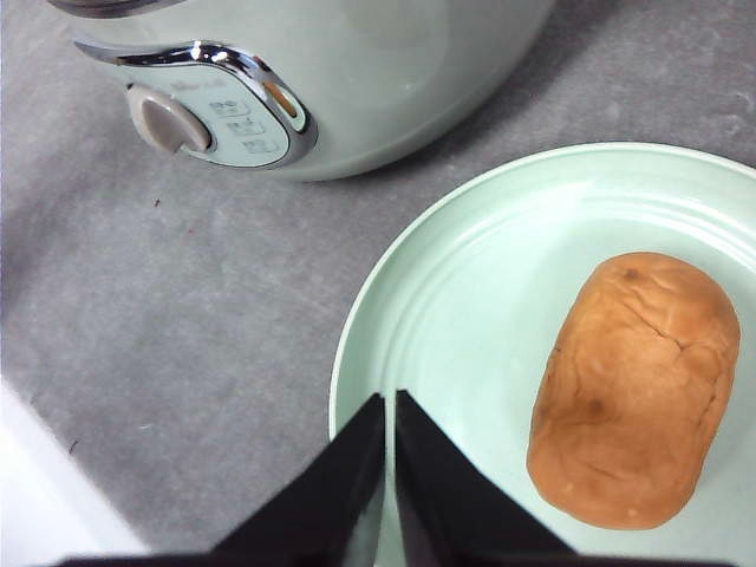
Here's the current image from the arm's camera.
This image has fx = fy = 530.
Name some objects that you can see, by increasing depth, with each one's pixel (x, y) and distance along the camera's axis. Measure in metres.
brown bread roll: [636, 385]; 0.156 m
light green plate: [463, 312]; 0.240 m

